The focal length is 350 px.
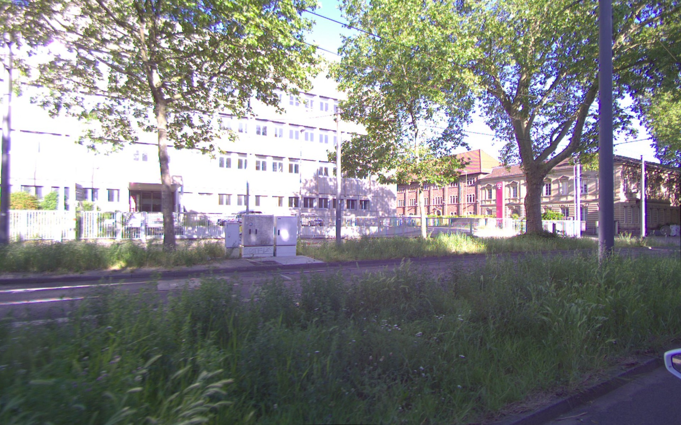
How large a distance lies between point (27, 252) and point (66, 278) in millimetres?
1920

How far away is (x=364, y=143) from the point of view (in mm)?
17547

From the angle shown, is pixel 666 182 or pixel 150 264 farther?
pixel 666 182

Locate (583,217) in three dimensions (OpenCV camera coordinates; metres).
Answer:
(37.74, 0.33, 54.91)

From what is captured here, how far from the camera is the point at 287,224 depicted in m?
13.5

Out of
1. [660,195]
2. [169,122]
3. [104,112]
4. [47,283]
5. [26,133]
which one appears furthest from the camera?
[660,195]

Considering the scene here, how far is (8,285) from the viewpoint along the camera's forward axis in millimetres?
7633

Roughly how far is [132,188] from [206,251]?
1351 inches

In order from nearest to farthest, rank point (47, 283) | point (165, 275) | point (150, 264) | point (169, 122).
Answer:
point (47, 283), point (165, 275), point (150, 264), point (169, 122)

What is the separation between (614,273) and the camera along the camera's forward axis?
5015mm

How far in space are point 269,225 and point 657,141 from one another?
57.5 meters

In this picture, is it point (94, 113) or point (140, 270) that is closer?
point (140, 270)

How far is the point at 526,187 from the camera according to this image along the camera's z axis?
72.2ft

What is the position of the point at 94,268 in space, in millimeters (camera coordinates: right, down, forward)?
(-6476, 1351, 9089)

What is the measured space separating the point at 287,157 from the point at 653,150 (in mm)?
50075

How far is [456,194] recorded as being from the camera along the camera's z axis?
76.5m

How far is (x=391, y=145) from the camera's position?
17877 mm

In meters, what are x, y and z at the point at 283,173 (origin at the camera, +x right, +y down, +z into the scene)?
(-8.31, -5.65, 48.52)

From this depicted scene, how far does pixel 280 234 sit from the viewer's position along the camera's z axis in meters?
13.3

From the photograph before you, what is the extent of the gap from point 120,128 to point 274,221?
281 inches

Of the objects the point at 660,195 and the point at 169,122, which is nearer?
the point at 169,122

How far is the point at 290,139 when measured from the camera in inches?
1933

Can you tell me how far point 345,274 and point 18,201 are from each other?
92.7ft
